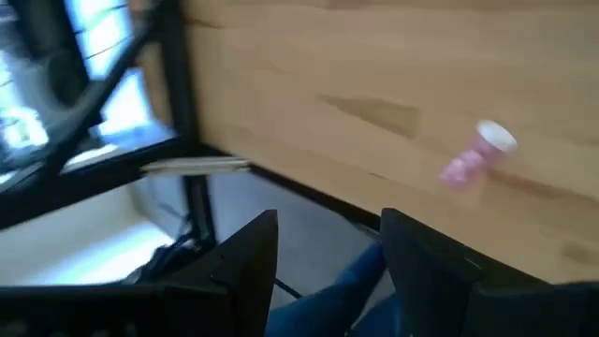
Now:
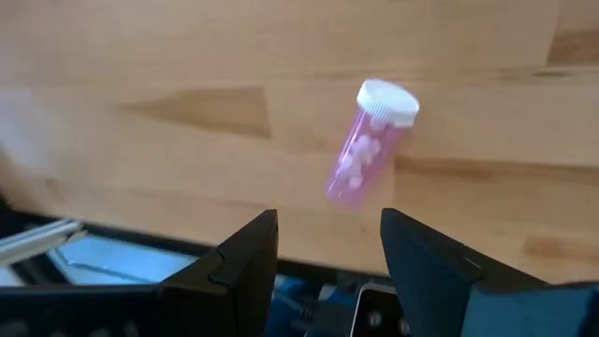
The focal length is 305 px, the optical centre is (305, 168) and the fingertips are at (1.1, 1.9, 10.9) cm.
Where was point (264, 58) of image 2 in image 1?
[427, 94]
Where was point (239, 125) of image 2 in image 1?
[394, 127]
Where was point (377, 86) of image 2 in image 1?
[491, 124]
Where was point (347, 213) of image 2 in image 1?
[447, 197]
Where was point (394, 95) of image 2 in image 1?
[499, 132]
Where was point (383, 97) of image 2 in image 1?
[492, 132]
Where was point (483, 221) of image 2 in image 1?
[538, 225]
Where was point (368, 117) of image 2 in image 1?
[480, 141]
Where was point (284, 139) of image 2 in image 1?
[420, 142]
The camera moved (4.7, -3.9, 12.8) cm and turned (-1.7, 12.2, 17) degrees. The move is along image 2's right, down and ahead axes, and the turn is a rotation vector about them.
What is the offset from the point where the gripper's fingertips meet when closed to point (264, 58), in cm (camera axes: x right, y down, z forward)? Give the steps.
Match in image 1: (427, 94)
Lens distortion: small
Without the rotation = (427, 94) rotated by (1.7, -12.2, -17) degrees = (332, 67)
Shift in x = 332 - 264 = 68 px
Pixels from centre = 332 - 305 = 27 px
Depth = (focal length * move right - pixels from centre * move ahead) / shift = (305 * 4.7 - 27 * 12.8) / 68 = (1433.5 - 345.6) / 68 = 1087.9 / 68 = 16.0 cm
Right of the camera = (x - centre x) * depth / focal length = (264 - 305) * 16.0 / 305 = -2.2 cm
Down from the camera = (y - centre y) * depth / focal length = (58 - 168) * 16.0 / 305 = -5.8 cm
Offset = (right, down, depth) - fingertips = (-2.2, -5.8, 16.0) - (1.1, 1.9, 10.9) = (-3.3, -7.7, 5.1) cm
Would the fingertips close on that exact spot? no
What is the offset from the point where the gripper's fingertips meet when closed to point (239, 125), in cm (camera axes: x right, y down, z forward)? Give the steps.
Match in image 1: (394, 127)
Lens distortion: small
Without the rotation = (394, 127) rotated by (1.7, -12.2, -17) degrees = (311, 105)
Shift in x = 311 - 239 = 72 px
Pixels from centre = 311 - 305 = 6 px
Depth = (focal length * move right - pixels from centre * move ahead) / shift = (305 * 4.7 - 6 * 12.8) / 72 = (1433.5 - 76.8) / 72 = 1356.7 / 72 = 18.8 cm
Right of the camera = (x - centre x) * depth / focal length = (239 - 305) * 18.8 / 305 = -4.1 cm
Down from the camera = (y - centre y) * depth / focal length = (125 - 168) * 18.8 / 305 = -2.7 cm
Offset = (right, down, depth) - fingertips = (-4.1, -2.7, 18.8) - (1.1, 1.9, 10.9) = (-5.2, -4.6, 7.9) cm
Would the fingertips close on that exact spot? no
